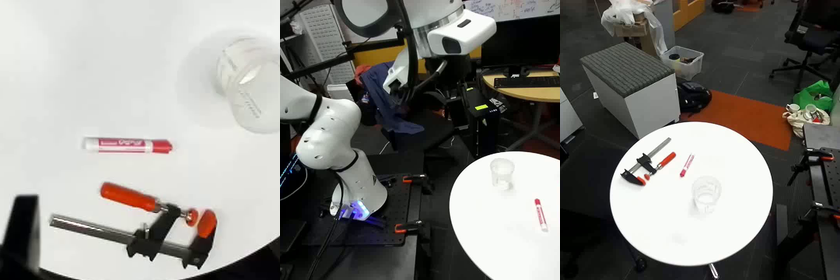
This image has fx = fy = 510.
Seen from the camera, of the slim red-and-white marker at (127,145) and the round white table at (62,29) the further one is the slim red-and-white marker.
The red-handled black-and-steel bar clamp at (146,243) has a depth from the camera of 79.4 cm.
Seen from the camera, point (66,100) lies at a depth of 67.0 cm.
Point (65,60) sits 64.2 cm from the camera.
Looking through the camera, point (45,62) is about 63.8 cm away.
Point (238,224) sits 83.2 cm from the camera.
A straight line from the slim red-and-white marker at (127,145) to the round white table at (62,29) would be 18.9 cm long.
The distance of point (66,100) from the red-handled black-and-steel bar clamp at (146,243) is about 26.8 cm.
